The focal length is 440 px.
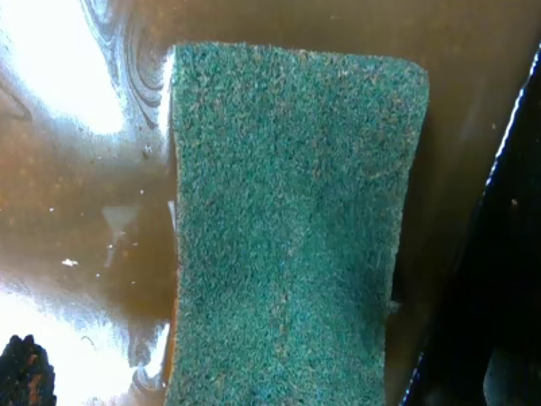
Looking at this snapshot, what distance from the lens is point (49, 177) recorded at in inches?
4.59

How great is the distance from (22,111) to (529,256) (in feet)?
0.43

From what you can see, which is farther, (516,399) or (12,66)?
(12,66)

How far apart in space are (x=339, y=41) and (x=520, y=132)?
2.07 inches

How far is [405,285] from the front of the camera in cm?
12.5

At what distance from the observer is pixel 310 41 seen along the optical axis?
11.4 centimetres

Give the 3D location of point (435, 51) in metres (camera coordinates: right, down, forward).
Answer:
(0.043, -0.040, 0.116)

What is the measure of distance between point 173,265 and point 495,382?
0.272ft

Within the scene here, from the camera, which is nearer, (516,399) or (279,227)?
(516,399)

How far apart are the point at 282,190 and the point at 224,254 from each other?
0.070 feet

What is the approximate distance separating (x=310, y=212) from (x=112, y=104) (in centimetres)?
5.9

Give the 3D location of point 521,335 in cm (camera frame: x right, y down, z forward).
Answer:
(5.6, 2.9, 9.6)

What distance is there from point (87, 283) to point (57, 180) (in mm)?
30

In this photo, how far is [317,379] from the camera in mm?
107

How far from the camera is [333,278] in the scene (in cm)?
10.8

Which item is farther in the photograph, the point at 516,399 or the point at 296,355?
the point at 296,355

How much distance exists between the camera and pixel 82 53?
11.2 cm

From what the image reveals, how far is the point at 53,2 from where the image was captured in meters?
0.11

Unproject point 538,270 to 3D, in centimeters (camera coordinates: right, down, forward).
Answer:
(6.0, 1.5, 9.6)

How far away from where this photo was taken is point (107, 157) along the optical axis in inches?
4.59

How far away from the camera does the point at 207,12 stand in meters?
0.11
